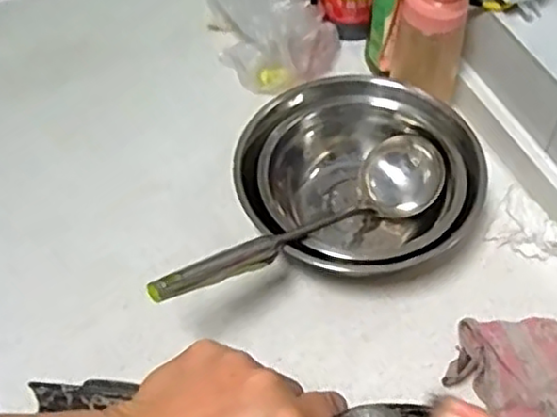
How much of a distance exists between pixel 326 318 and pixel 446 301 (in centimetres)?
12.0

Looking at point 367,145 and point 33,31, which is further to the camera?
point 33,31

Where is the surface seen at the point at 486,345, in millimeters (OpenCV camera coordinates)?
(193, 127, 623)

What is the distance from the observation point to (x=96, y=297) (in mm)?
697

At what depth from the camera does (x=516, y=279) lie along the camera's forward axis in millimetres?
685

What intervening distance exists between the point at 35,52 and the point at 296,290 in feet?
1.586

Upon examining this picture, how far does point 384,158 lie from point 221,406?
1.517ft

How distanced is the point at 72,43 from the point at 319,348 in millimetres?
531

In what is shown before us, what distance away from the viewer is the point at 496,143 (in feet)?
2.589

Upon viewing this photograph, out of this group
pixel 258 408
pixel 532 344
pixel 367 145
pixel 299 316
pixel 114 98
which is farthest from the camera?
pixel 114 98

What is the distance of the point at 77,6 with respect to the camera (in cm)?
97.1

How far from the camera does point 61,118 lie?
0.876 metres

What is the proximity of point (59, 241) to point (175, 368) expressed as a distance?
460 millimetres

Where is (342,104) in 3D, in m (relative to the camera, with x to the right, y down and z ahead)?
(0.068, -0.109, 0.742)

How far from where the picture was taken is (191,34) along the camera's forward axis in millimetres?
928

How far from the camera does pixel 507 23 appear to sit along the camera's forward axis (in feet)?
2.381

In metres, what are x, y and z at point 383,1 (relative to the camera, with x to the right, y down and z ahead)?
(0.118, -0.232, 0.792)

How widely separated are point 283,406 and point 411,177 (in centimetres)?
45.0

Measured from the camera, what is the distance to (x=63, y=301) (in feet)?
2.333

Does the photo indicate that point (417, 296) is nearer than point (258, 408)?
No

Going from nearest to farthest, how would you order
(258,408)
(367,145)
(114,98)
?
(258,408), (367,145), (114,98)

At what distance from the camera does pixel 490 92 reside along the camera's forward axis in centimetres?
76.5
